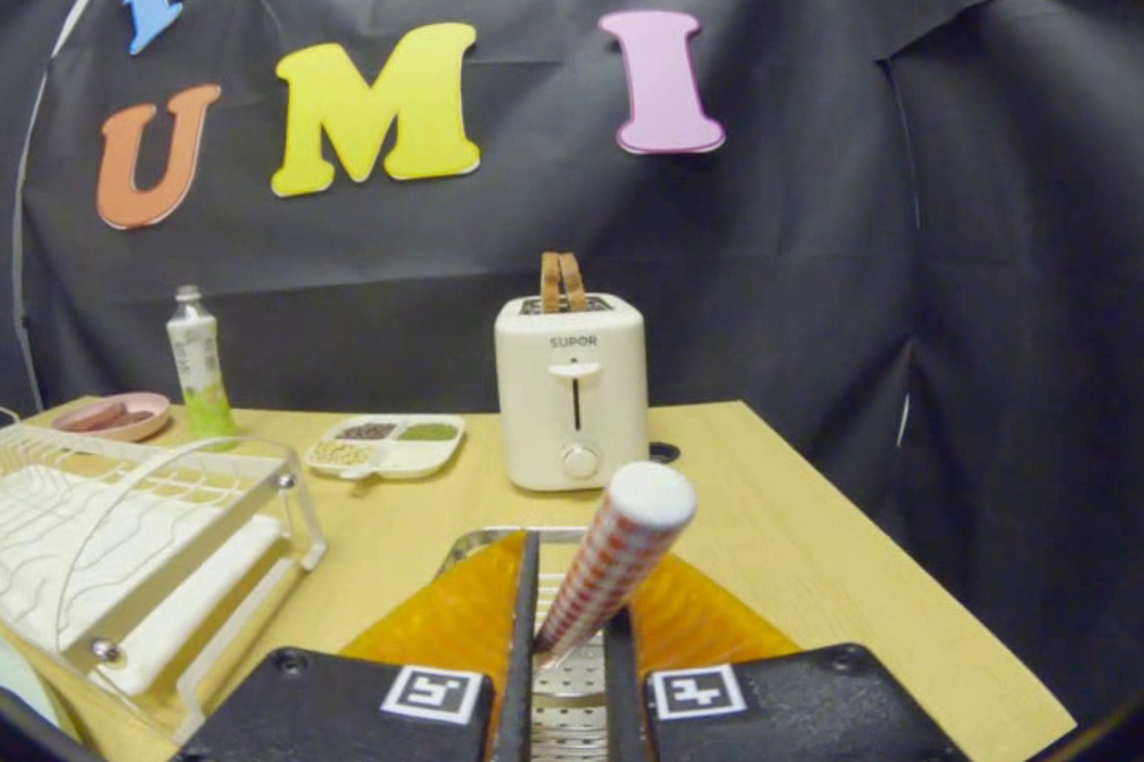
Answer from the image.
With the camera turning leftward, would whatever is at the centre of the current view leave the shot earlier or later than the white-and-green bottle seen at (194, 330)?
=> earlier
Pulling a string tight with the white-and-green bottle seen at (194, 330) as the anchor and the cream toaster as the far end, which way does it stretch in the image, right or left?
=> right
